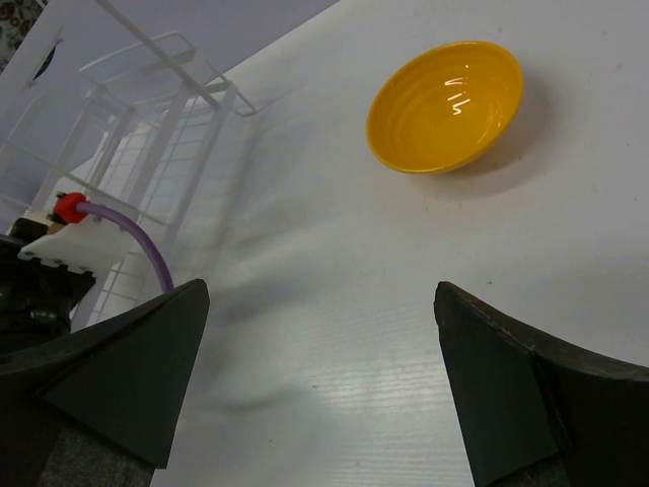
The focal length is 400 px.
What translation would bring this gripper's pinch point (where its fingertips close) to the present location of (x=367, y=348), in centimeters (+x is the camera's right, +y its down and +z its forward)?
(3.4, 6.8, 17.4)

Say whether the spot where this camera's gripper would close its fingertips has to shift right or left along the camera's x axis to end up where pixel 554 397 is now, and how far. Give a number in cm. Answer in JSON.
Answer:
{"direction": "right", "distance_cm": 4.3}

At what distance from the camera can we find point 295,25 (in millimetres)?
580

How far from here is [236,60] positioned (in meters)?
0.625

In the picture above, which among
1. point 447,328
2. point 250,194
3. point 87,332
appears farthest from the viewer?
point 250,194

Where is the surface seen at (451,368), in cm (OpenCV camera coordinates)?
(3.8, 4.1, 12.7)

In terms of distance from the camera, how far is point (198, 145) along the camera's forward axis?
1.934ft

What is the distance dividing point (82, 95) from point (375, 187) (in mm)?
576

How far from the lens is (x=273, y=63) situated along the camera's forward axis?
0.574 meters

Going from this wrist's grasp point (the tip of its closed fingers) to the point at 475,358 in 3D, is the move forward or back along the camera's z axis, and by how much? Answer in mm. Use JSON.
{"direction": "back", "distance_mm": 44}

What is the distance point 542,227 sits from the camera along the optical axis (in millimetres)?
290

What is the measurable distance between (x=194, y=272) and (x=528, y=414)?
0.450m

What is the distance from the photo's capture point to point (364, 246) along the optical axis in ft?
1.199

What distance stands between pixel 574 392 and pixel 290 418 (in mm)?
309

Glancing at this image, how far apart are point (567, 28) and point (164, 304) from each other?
40.0 cm

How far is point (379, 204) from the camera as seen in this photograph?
0.375 m

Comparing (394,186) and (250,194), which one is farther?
(250,194)

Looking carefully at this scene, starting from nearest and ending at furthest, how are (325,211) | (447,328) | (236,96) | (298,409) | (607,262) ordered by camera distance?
1. (447,328)
2. (607,262)
3. (298,409)
4. (325,211)
5. (236,96)

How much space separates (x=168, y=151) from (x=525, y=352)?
0.648 metres

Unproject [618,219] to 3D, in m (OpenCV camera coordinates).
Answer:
(0.193, -0.015, 0.266)

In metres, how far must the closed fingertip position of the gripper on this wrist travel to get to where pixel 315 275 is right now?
0.232

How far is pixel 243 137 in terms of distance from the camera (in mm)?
537

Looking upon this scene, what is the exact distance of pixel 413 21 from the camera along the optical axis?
17.88 inches

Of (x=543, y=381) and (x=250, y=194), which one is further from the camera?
(x=250, y=194)

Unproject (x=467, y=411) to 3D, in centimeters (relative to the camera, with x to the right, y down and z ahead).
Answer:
(3.8, 4.8, 11.1)

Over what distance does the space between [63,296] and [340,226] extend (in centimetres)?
24.7
